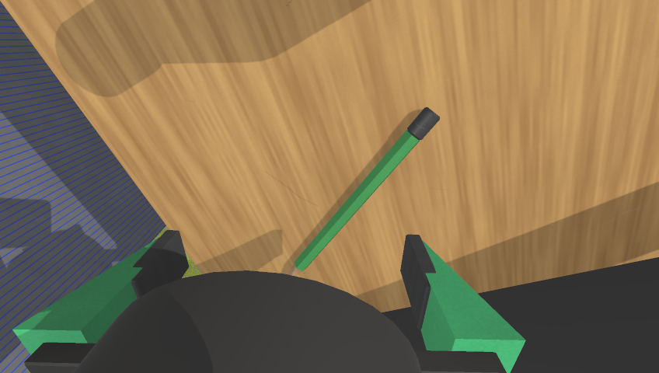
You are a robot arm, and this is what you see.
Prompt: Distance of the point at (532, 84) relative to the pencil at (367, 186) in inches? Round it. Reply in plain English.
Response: The vector from the pencil at (367, 186) to the point at (532, 84) has a length of 4 inches.

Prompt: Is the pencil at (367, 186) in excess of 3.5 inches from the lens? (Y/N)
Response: Y

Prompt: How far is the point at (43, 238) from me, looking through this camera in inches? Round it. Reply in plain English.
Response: The depth of the point at (43, 238) is 14 inches.

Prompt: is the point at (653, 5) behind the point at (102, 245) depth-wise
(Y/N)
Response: N

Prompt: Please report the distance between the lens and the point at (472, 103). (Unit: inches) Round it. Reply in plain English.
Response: The point at (472, 103) has a depth from the camera of 6 inches.

